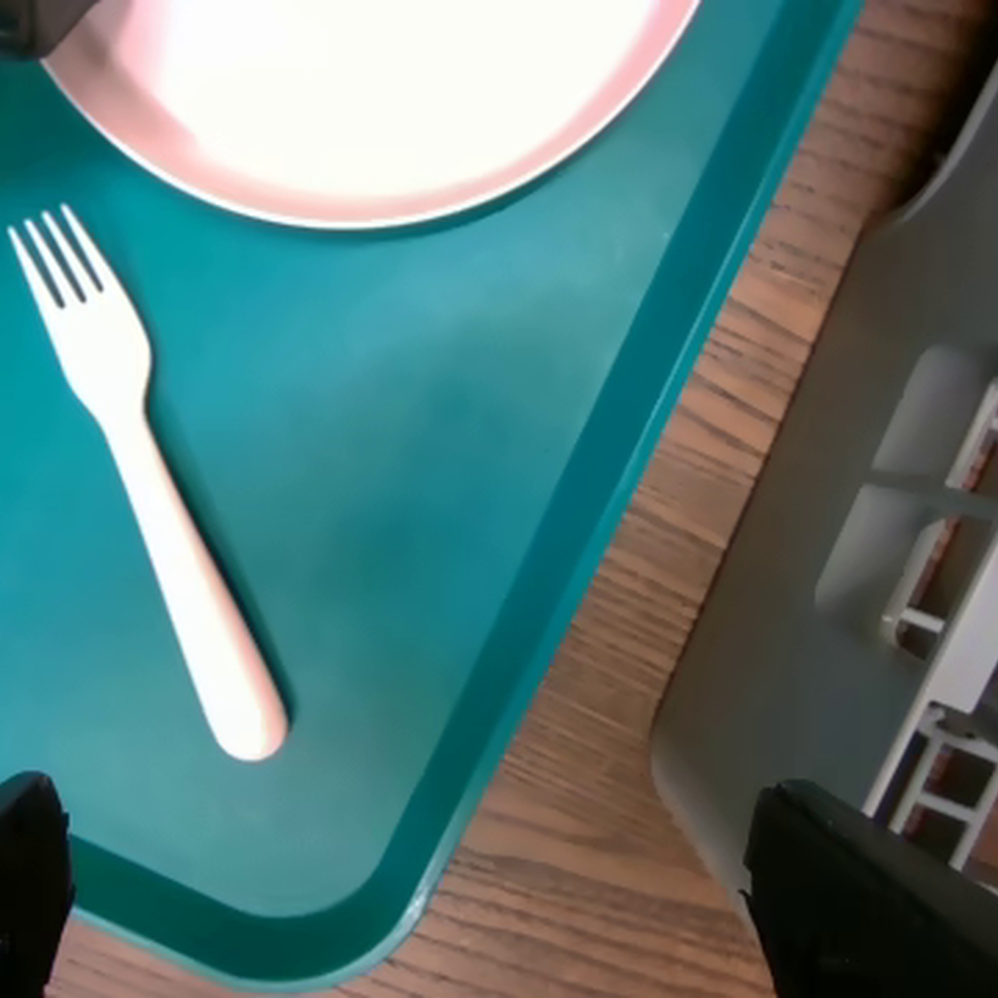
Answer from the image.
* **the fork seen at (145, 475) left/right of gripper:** Left.
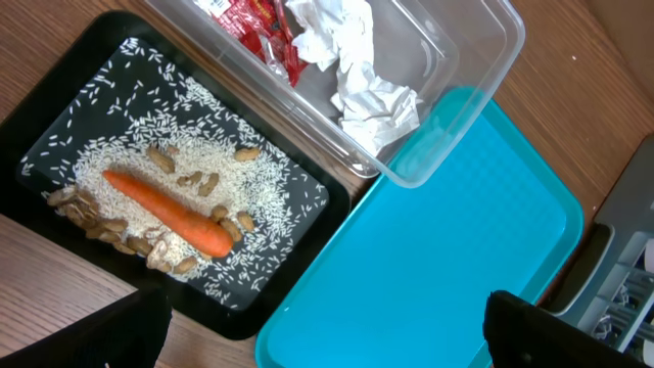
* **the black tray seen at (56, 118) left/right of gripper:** Left.
